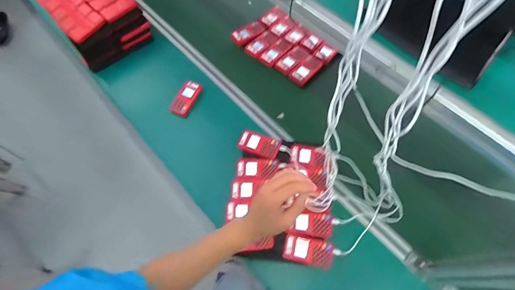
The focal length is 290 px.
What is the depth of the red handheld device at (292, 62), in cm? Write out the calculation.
Edge pixels: (278, 71), (304, 49)
True size ~ 12.0 cm
Size in the image = sqrt((304 - 278)**2 + (71 - 49)**2) = 34 px
Depth = focal length * true size / size in the image = 290 * 12.0 / 34 = 102.4 cm
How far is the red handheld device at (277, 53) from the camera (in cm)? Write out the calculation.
Edge pixels: (286, 40), (263, 63)
True size ~ 12.0 cm
Size in the image = sqrt((286 - 263)**2 + (63 - 40)**2) = 33 px
Depth = focal length * true size / size in the image = 290 * 12.0 / 33 = 105.5 cm
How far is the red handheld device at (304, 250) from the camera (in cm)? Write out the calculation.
Edge pixels: (283, 244), (333, 257)
True size ~ 13.3 cm
Size in the image = sqrt((333 - 283)**2 + (257 - 244)**2) = 52 px
Depth = focal length * true size / size in the image = 290 * 13.3 / 52 = 74.2 cm
